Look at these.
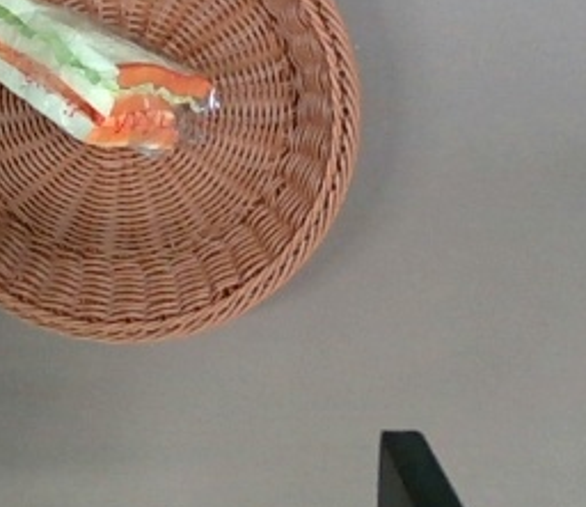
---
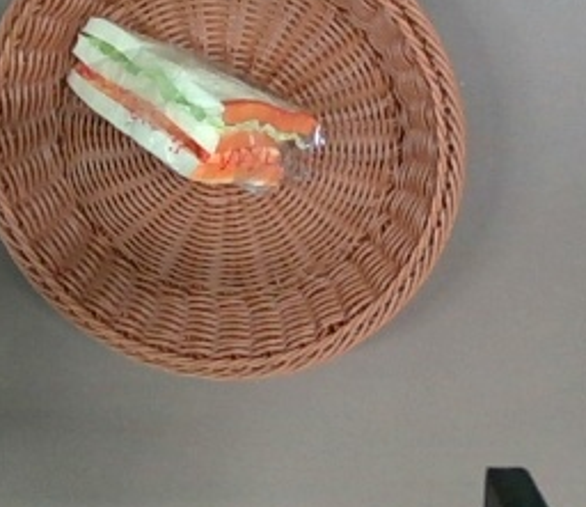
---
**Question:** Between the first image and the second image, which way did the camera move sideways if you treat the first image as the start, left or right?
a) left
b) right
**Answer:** a)

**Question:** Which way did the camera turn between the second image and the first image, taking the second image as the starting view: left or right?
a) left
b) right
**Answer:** b)

